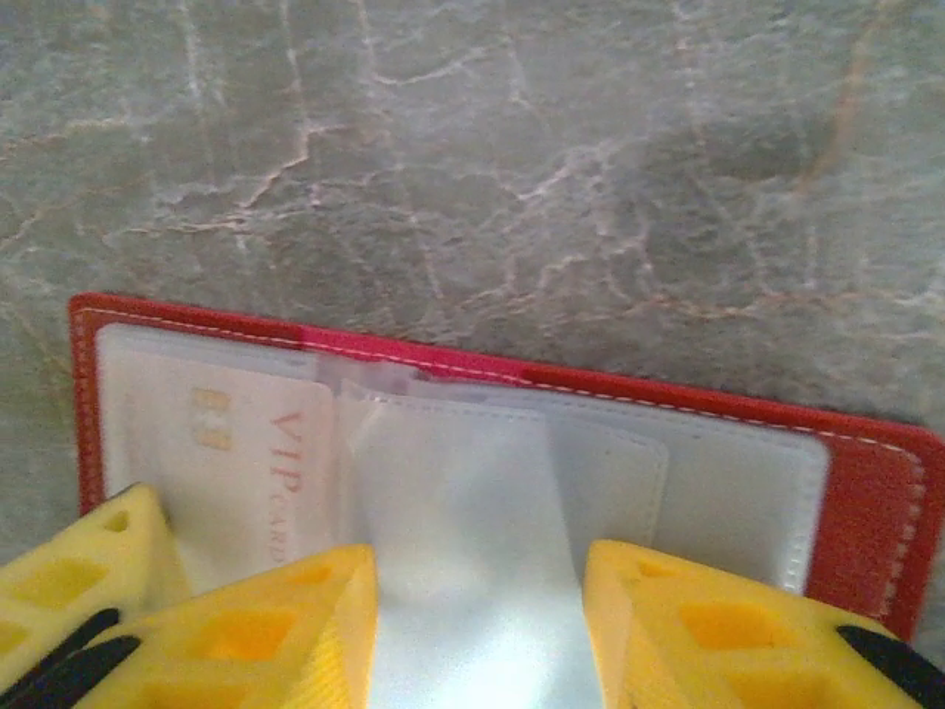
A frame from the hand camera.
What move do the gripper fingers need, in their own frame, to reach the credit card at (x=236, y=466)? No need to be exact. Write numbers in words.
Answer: left by five centimetres; up by zero centimetres; forward by two centimetres
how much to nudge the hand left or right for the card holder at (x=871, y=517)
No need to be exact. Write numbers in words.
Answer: right by six centimetres
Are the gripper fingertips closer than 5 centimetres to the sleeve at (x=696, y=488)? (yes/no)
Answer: yes
